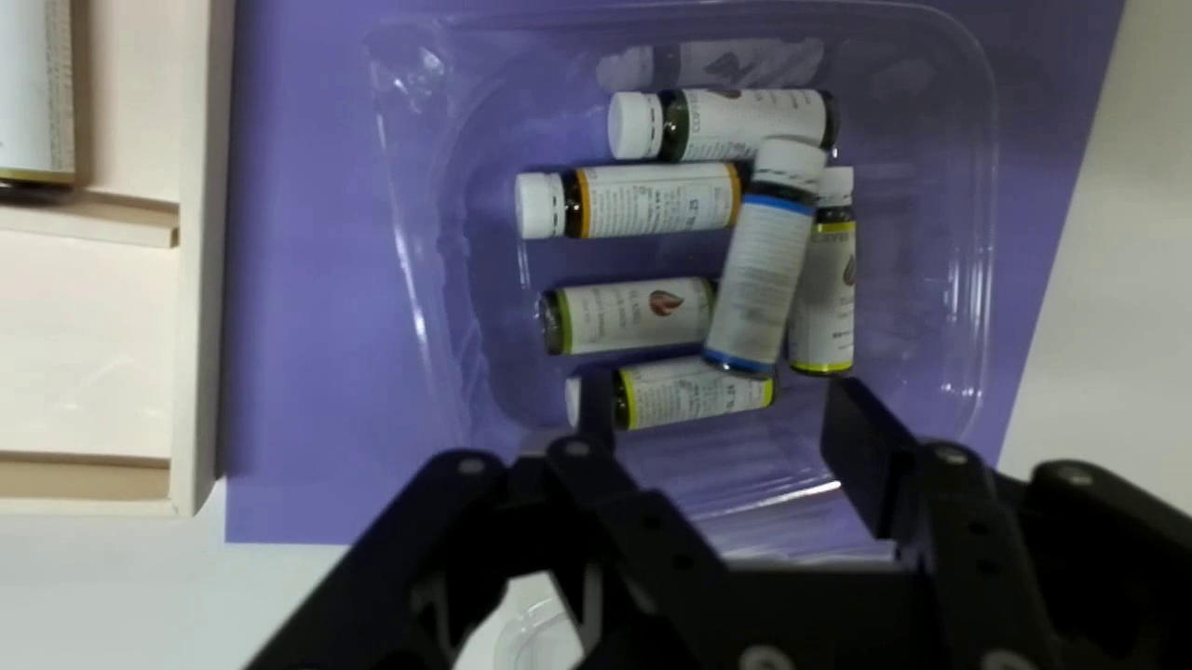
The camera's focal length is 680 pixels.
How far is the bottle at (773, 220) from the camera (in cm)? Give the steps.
Actual span: about 7.9 cm
Edges: (735, 372), (795, 138)
Span in pixels = sqrt((795 - 735)^2 + (372 - 138)^2) = 242 px
Depth = focal length * actual span / span in pixels = 680 * 7.9 / 242 = 22.2 cm
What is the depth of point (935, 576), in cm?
8.6
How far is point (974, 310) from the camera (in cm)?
29.8
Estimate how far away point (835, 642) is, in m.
0.08
